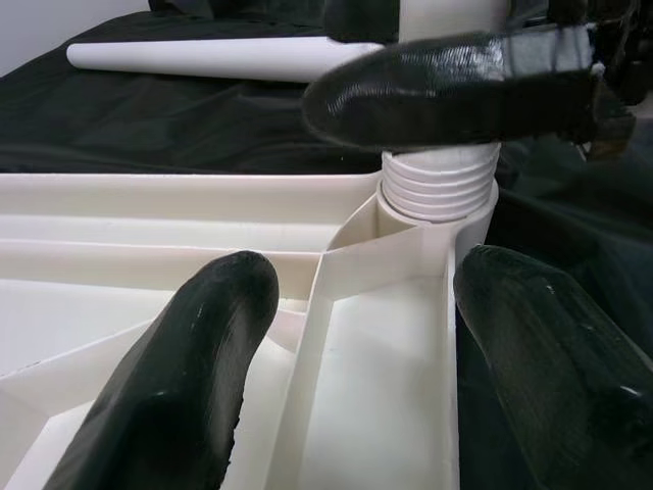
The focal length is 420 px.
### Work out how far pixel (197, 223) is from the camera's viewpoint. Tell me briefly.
Pixel (197, 223) sits about 247 mm away.

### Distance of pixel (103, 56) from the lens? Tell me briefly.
The depth is 439 mm.

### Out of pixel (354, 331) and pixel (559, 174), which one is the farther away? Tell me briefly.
Pixel (559, 174) is farther.

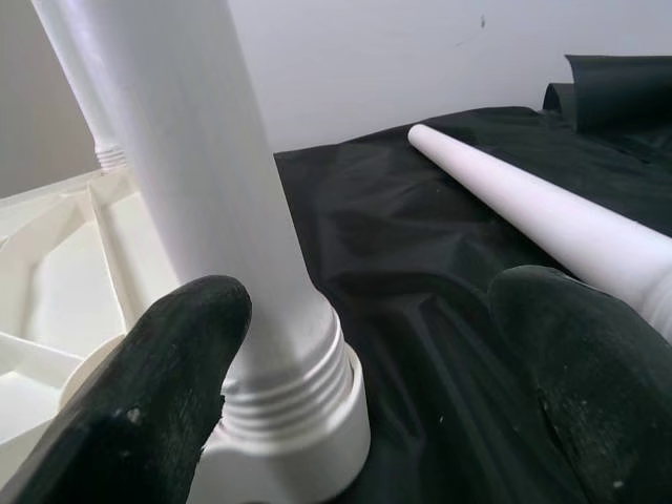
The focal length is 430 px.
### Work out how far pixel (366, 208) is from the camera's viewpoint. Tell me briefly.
Pixel (366, 208) sits about 354 mm away.

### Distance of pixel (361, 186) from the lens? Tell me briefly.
The depth is 403 mm.

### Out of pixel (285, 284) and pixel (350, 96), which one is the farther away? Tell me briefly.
Pixel (350, 96) is farther.

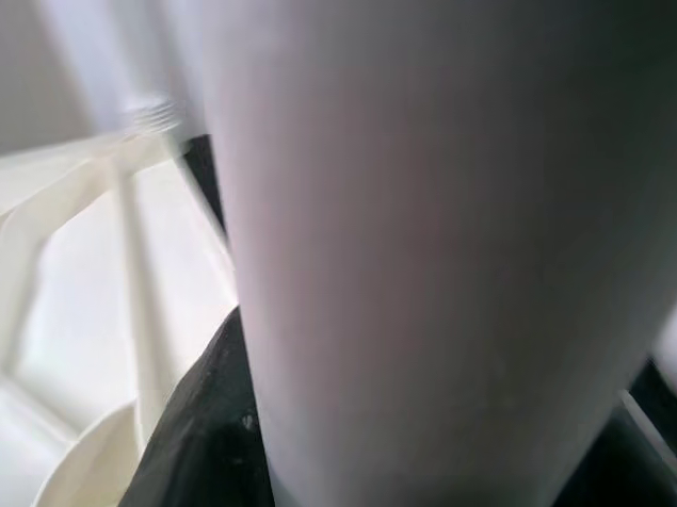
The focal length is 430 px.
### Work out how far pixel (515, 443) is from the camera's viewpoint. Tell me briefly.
Pixel (515, 443) sits about 59 mm away.

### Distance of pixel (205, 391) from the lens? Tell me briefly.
The depth is 63 mm.

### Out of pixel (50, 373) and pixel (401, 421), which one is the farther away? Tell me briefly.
Pixel (50, 373) is farther.

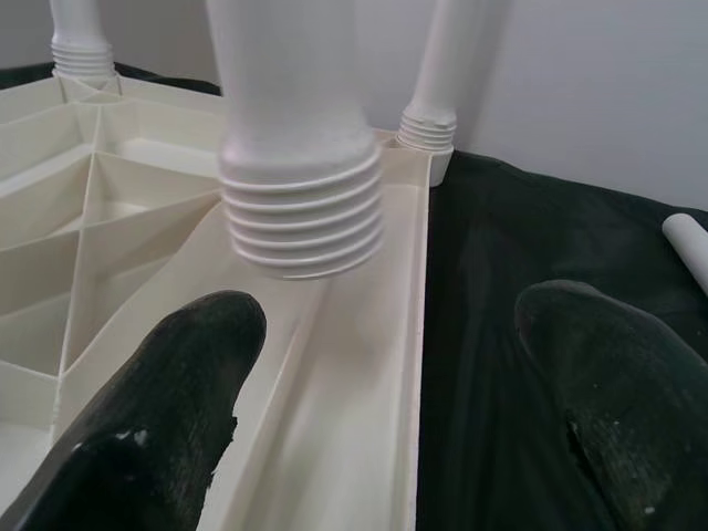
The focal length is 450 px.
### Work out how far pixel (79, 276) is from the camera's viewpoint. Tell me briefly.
Pixel (79, 276) sits about 225 mm away.

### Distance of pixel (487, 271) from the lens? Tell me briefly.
The depth is 327 mm.

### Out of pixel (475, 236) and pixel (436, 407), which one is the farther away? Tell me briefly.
Pixel (475, 236) is farther.

